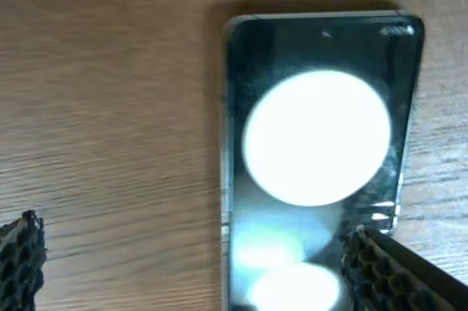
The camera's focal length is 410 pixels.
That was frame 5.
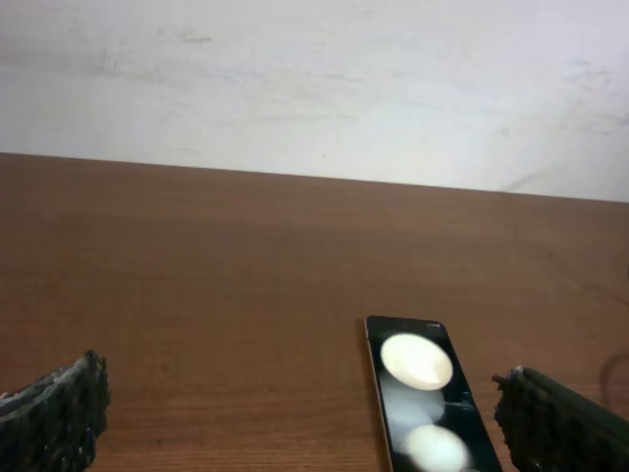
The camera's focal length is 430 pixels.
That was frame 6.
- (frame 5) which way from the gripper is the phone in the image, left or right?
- Right.
